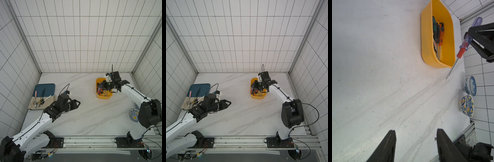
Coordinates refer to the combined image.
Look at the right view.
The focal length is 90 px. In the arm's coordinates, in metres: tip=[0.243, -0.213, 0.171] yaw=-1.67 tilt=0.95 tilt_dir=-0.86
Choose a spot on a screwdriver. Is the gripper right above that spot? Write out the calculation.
Screwdriver: pixel (463, 47)
Where the gripper would land: (365, 113)
Gap right in the picture ≈ 0.150 m
Gap up in the picture ≈ 0.140 m
Picture right, in the arm's axes = (cos(yaw), sin(yaw)) = (cos(-1.67), sin(-1.67)) = (-0.099, -0.995)
Picture up, in the arm's axes = (-sin(yaw), cos(yaw)) = (0.995, -0.099)
Move = gap right · picture right + gap up · picture up = 0.150 · (-0.099, -0.995) + 0.140 · (0.995, -0.099) = (0.124, -0.163) m
Target = tip + move = (0.243, -0.213) + (0.124, -0.163) = (0.367, -0.376) m
Distance to move = √(0.124² + (-0.163)²) = 0.205 m
Lined up (within 0.02 m)? 0.205 ≥ 0.02, so no
